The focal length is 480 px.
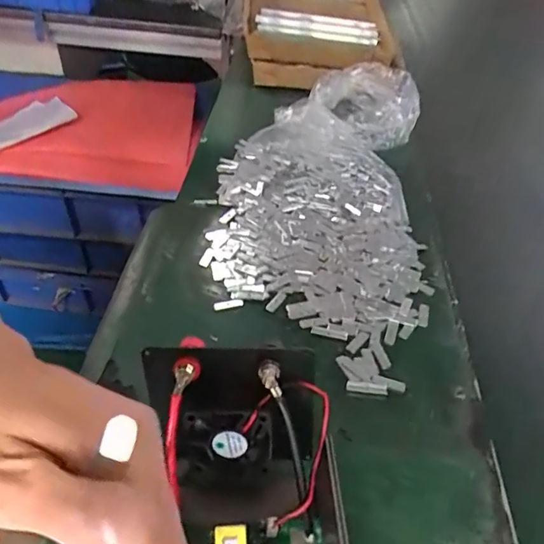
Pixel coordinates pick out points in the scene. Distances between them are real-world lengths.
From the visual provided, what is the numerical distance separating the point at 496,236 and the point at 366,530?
0.759 meters

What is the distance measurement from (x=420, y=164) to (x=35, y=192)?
59.1 centimetres

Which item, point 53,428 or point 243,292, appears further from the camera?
point 243,292

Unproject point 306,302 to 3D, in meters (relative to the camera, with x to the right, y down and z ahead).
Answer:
(0.030, 0.027, 0.421)

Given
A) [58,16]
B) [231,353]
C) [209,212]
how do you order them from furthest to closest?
[58,16] > [209,212] > [231,353]

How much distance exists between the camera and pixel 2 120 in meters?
0.946

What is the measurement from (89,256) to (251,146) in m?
0.441

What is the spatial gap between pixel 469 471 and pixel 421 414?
0.047 meters

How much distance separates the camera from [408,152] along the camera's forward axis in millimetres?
666

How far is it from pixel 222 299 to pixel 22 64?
0.796 m

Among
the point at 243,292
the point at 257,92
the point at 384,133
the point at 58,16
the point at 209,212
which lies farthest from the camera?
the point at 58,16

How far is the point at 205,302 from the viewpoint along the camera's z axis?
42.1 cm

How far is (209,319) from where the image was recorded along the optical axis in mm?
417

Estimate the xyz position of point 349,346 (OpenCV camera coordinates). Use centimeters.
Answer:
(6.4, 6.1, 39.4)

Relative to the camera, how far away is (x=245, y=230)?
1.585 feet

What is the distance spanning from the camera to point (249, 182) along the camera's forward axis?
1.764 feet

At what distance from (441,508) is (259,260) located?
251mm

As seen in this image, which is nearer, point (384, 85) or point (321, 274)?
point (321, 274)

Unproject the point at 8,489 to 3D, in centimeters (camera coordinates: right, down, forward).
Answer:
(-8.0, 6.6, 14.6)

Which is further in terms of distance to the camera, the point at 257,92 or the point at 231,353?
the point at 257,92

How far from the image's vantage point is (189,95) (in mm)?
974

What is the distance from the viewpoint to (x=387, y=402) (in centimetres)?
35.6

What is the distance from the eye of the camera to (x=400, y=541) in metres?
0.286
